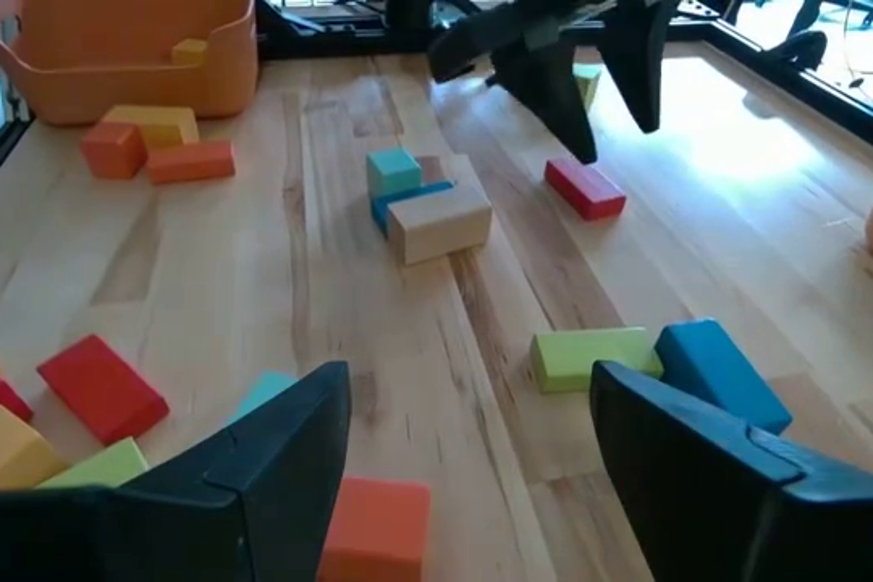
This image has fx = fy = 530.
<question>would 20 inches of forward travel leave the gripper short of the small teal cube-shaped block located at 393,168</question>
<answer>nope</answer>
<question>For a straight-on approach to the small teal cube-shaped block located at 393,168, what lateral and vertical repositioning does the gripper need first?</question>
<answer>left: 1.4 inches and up: 0.3 inches</answer>
<question>How far left or right should I steer the arm to line up with the red block located at 96,382?</question>
<answer>left: 6.5 inches</answer>
<question>What's the straight-line gap from fingertip to the tan block located at 440,223?</question>
<answer>8.6 inches</answer>
